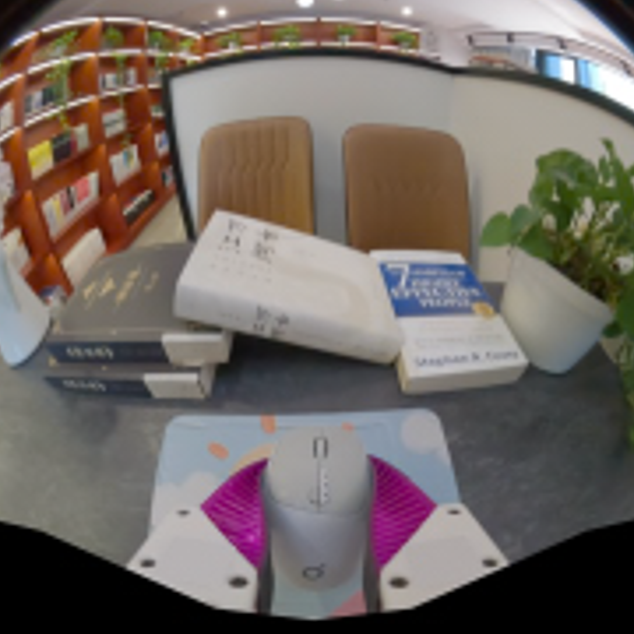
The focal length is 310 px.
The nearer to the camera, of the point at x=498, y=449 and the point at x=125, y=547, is the point at x=125, y=547.
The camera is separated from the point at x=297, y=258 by 12.4 inches.
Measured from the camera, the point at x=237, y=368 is 12.1 inches away.
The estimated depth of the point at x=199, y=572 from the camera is 2.2 inches.
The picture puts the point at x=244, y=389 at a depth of 11.3 inches.
